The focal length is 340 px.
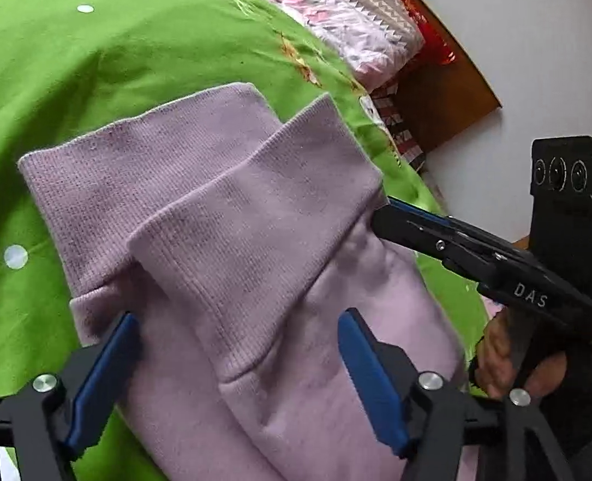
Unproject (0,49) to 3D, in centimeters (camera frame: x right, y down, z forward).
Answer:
(-13.6, -9.3, 9.4)

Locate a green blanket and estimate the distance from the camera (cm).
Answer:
[78,52], 11.6 cm

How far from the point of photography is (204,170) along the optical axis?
12.8cm

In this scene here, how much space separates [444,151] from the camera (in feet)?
4.614

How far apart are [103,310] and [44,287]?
27mm

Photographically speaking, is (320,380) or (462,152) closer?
(320,380)

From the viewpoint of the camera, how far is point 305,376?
0.123 m

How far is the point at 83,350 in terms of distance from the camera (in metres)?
0.075

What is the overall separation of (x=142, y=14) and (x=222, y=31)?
0.187 ft

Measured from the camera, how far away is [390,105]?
4.331ft

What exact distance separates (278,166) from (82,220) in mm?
86

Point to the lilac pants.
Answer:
[242,264]

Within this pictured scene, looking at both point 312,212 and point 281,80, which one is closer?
point 312,212

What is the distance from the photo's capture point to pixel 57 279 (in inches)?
3.76

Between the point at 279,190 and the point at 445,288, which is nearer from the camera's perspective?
the point at 279,190

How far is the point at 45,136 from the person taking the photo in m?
0.100

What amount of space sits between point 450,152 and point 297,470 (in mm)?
1553

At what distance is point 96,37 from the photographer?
0.125 meters

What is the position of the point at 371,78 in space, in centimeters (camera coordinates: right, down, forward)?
(23.5, -46.4, 89.1)
